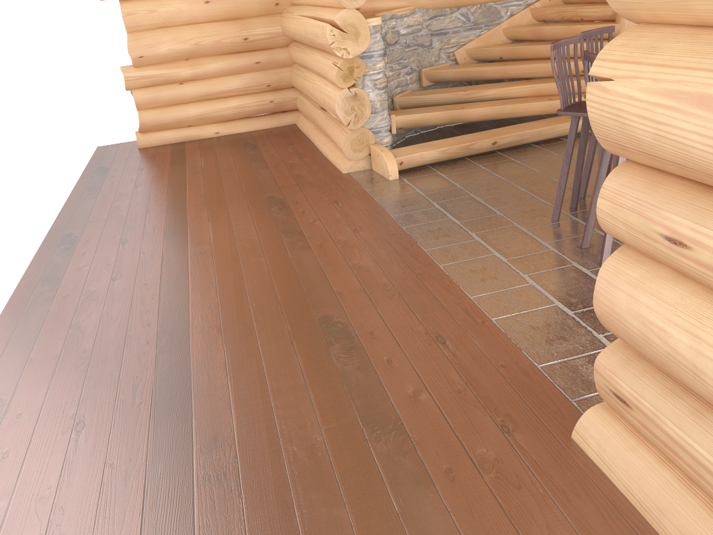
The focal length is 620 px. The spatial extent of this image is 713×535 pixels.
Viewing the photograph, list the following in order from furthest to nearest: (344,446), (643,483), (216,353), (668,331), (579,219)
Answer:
(579,219)
(216,353)
(344,446)
(643,483)
(668,331)

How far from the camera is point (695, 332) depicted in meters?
1.90

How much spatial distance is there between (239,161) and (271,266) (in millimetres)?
3386

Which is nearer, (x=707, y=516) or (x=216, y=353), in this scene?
(x=707, y=516)

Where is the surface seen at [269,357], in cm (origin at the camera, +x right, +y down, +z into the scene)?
(-49, 51, 349)

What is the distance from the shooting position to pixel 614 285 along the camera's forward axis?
2259 mm

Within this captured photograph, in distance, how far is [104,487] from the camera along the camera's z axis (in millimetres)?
2682

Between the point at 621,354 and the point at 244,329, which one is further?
the point at 244,329

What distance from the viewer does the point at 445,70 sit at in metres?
7.50

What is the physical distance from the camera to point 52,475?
2791 millimetres

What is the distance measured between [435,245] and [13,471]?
303 centimetres

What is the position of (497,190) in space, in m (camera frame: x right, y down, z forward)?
(1.28, -0.70, 5.61)

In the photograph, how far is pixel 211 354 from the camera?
359cm

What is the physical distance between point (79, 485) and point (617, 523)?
2215 mm

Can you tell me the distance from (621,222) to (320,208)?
3.77m

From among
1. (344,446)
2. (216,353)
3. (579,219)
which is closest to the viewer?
(344,446)

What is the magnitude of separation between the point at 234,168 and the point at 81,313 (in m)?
3.48

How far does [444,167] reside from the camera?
6.45 meters

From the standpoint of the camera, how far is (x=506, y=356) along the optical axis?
3244 mm

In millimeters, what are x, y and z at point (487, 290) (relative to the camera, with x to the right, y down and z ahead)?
(828, 148, 3915)

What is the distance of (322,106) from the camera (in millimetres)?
7294

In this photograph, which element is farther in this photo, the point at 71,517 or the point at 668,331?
the point at 71,517

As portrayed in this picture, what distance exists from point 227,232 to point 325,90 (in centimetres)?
231
